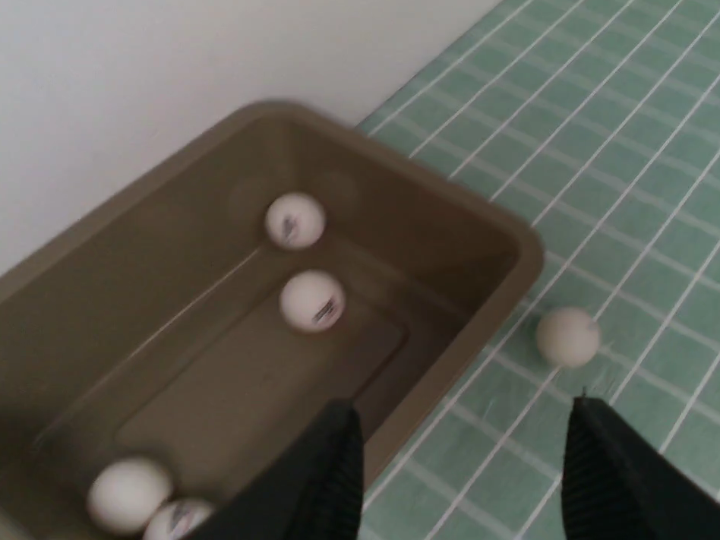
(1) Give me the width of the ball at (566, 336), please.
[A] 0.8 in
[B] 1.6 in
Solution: B
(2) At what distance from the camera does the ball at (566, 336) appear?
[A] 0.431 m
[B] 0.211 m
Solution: A
